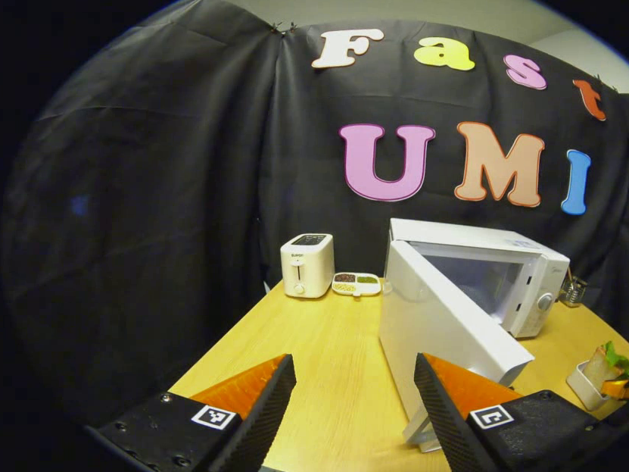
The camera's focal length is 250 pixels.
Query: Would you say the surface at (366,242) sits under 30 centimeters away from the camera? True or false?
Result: False
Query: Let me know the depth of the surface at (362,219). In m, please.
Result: Roughly 0.788 meters
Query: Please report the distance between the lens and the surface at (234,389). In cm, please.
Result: Roughly 9.4 centimeters
